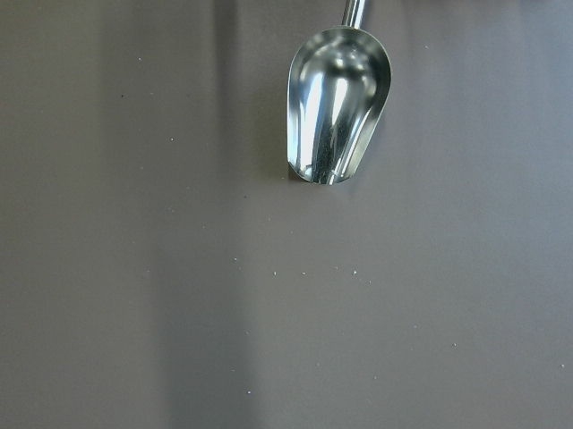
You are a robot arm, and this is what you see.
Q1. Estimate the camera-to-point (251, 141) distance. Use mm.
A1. 425 millimetres

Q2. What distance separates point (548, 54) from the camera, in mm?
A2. 424 millimetres

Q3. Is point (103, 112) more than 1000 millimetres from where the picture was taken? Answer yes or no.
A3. No

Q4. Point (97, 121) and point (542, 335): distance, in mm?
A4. 499 millimetres

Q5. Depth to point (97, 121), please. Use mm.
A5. 429 millimetres

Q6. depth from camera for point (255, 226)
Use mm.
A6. 420 millimetres

